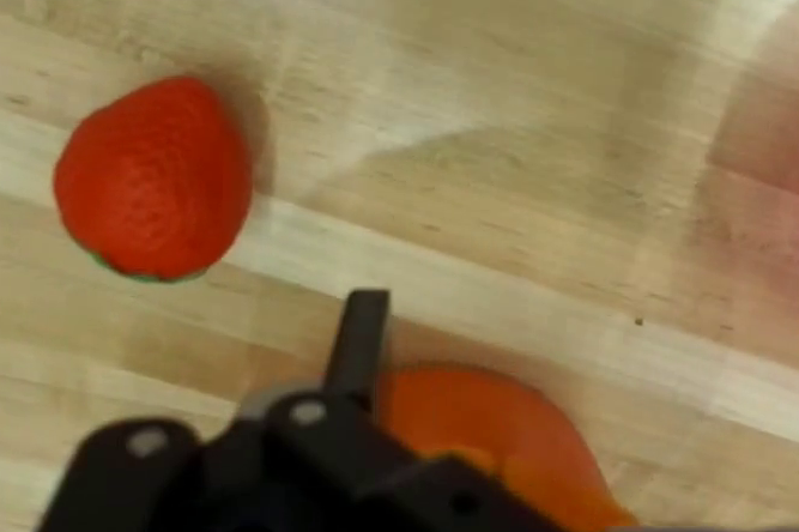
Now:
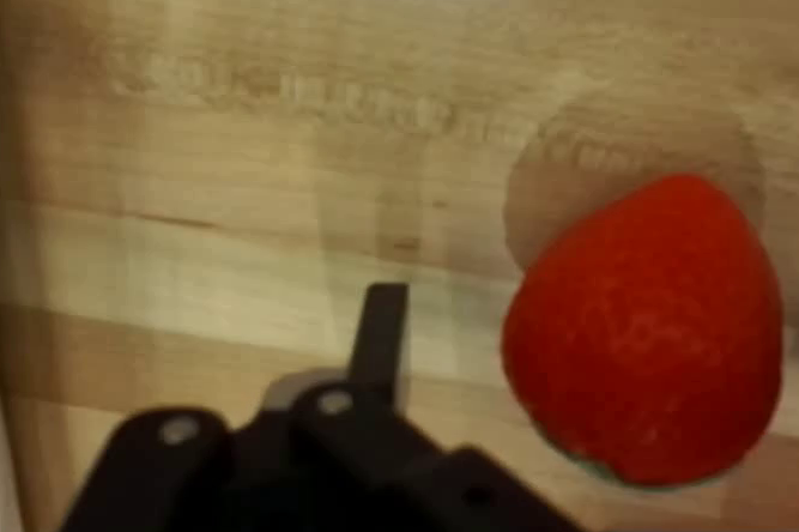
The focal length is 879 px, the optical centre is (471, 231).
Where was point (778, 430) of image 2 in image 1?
[287, 279]
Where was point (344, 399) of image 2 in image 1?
on the gripper
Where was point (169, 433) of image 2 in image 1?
on the gripper
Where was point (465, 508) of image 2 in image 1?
on the gripper
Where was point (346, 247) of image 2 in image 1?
out of view
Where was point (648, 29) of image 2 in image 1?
out of view
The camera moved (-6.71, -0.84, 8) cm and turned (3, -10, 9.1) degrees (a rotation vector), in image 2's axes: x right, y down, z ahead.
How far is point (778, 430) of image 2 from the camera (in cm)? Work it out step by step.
Same point in image 1: (287, 279)
Lens distortion: small
Corrected for the turn = (287, 279) rotated by (-3, 10, -9.1) degrees = (455, 340)
Shift in x = 455 - 778 = -323 px
Pixels from centre = 455 - 471 = -16 px
Depth = (focal length * move right - pixels from centre * move ahead) / shift = (879 * (-6.71) - (-16) * 8) / (-323) = (-5898.09 - (-128)) / (-323) = -5770.09 / (-323) = 17.9 cm
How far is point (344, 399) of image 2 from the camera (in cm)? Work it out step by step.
Same point in image 1: it moves with the camera, so can't triangulate
Depth: about 11.5 cm
